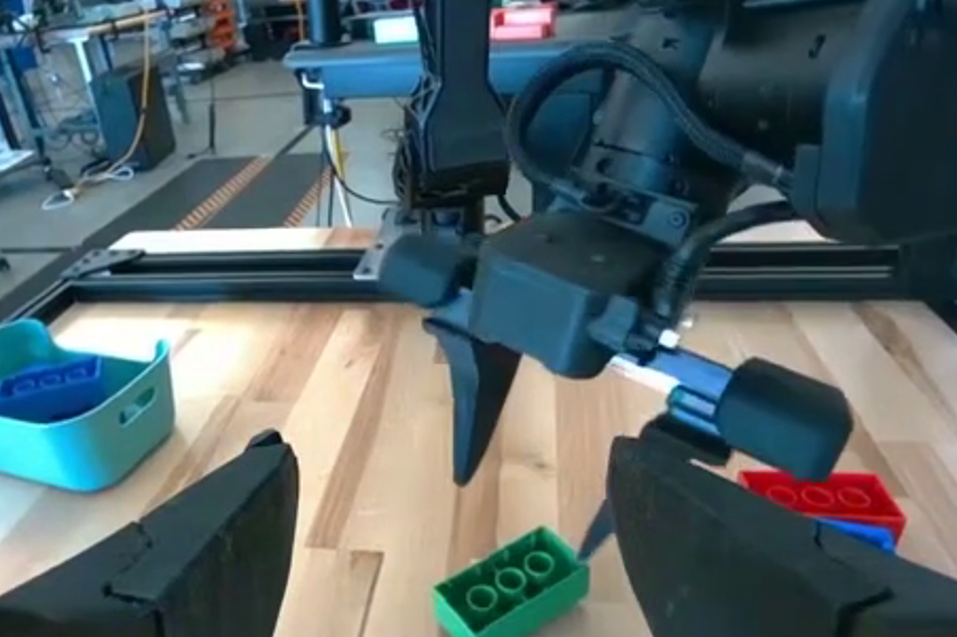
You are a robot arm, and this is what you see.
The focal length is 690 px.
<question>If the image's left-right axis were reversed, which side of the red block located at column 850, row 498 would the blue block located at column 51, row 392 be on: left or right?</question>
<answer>right</answer>
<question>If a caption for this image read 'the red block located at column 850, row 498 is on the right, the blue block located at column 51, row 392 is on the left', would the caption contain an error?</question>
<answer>no</answer>
